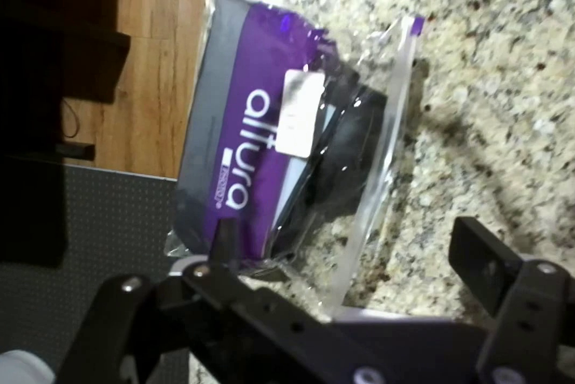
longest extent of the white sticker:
0.051 metres.
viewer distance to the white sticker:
0.241 metres.
